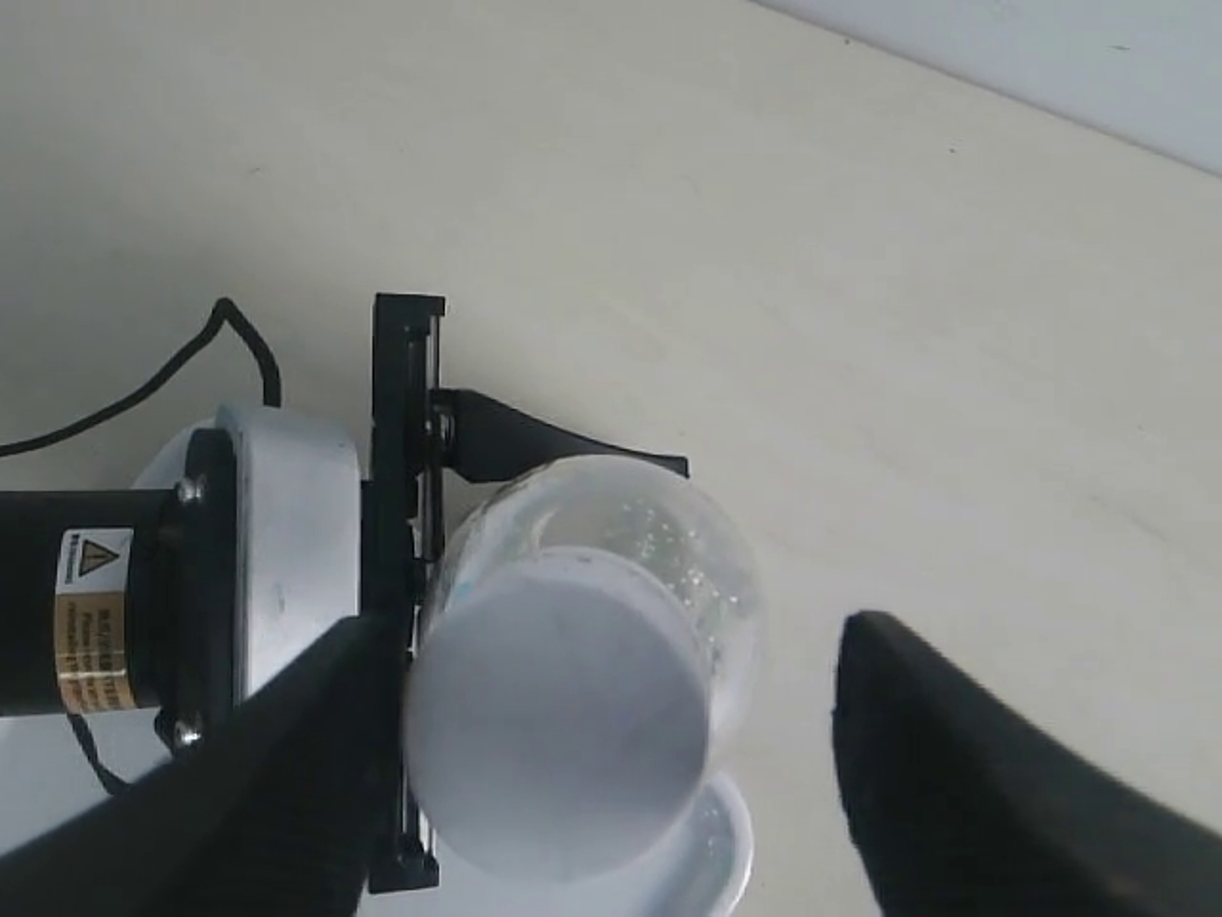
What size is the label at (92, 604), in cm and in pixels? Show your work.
Actual size ≈ 4.2 cm
Opposite edges: (92, 529), (94, 711)
Size in the image = √((94 - 92)² + (711 - 529)²) = 182 px
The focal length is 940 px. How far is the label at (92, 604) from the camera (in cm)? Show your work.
Depth = focal length · actual size / size in the image = 940 · 4.2 / 182 = 21.7 cm
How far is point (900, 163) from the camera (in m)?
0.37
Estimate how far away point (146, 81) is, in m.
0.39
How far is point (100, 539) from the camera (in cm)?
21.9
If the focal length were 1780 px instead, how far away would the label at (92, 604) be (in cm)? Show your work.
Depth = focal length · actual size / size in the image = 1780 · 4.2 / 182 = 41.1 cm
